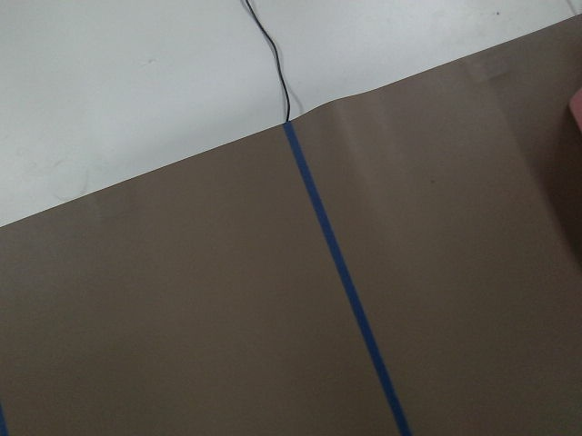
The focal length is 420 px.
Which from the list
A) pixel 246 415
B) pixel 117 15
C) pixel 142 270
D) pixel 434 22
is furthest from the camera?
pixel 117 15

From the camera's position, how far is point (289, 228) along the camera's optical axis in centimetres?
44.0

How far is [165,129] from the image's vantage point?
572 mm

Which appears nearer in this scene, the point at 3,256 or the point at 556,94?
the point at 556,94

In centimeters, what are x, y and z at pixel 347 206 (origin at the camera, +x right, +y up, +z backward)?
(5.8, 1.4, -43.7)

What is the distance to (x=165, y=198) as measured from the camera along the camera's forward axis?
45.9 cm

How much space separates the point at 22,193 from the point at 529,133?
62.7 cm

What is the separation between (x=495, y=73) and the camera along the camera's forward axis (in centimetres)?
43.9

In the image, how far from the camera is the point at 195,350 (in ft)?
1.420

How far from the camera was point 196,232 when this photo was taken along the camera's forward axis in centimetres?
45.0

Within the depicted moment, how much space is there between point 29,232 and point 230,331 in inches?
9.97

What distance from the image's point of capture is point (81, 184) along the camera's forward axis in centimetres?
56.7

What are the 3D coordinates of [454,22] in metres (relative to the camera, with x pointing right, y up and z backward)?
(0.217, 0.265, -0.564)

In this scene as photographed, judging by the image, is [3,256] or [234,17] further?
[234,17]

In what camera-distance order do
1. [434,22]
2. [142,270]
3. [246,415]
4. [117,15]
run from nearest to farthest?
[246,415]
[142,270]
[434,22]
[117,15]

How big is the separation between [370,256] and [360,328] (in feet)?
0.236

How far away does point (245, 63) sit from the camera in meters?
0.585

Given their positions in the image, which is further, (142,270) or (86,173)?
(86,173)

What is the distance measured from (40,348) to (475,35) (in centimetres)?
64.6

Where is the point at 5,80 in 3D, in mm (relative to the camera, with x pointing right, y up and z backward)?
(-414, 203, -610)

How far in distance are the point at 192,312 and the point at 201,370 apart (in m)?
0.059

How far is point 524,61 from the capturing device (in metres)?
0.437

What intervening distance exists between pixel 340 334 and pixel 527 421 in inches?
7.44
